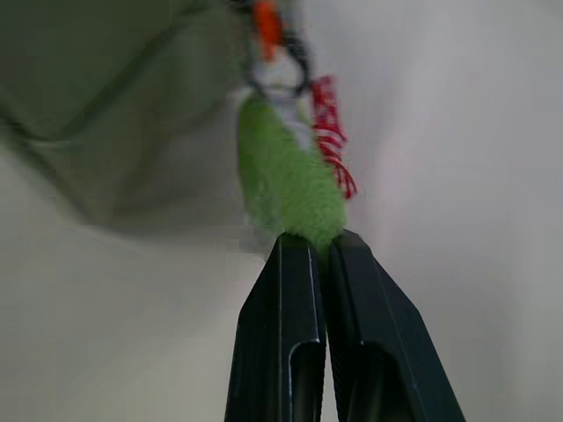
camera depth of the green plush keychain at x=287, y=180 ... 90 mm
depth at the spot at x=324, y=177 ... 89 mm
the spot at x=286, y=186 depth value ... 90 mm
